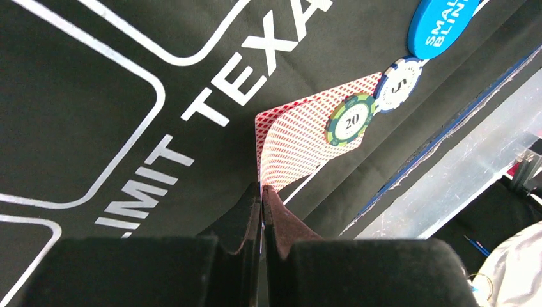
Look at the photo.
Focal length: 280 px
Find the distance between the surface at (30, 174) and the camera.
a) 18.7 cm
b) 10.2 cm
b

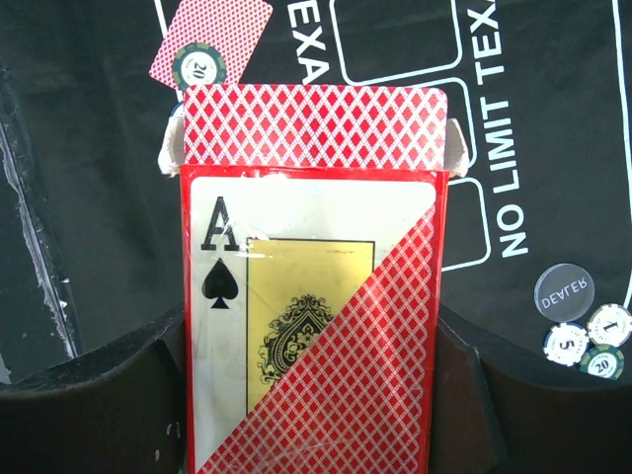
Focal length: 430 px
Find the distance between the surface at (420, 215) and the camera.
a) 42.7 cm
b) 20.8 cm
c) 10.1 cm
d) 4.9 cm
c

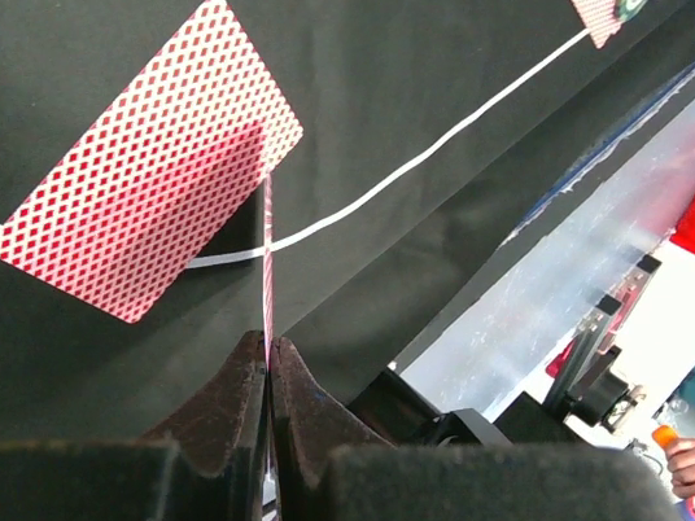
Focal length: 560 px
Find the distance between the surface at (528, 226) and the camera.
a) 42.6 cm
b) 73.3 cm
a

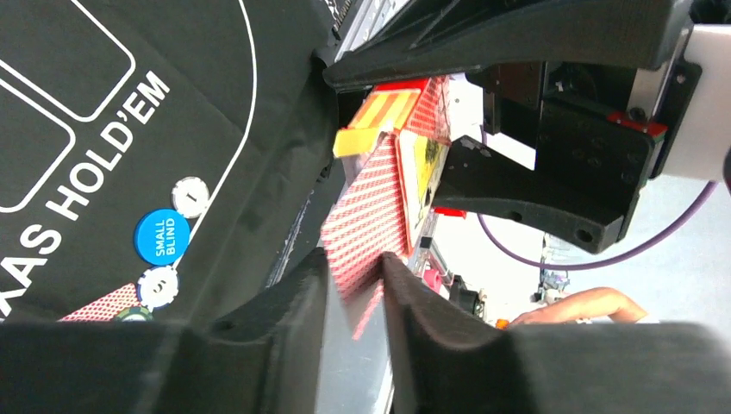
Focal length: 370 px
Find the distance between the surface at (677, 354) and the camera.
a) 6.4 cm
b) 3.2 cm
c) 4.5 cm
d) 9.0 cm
b

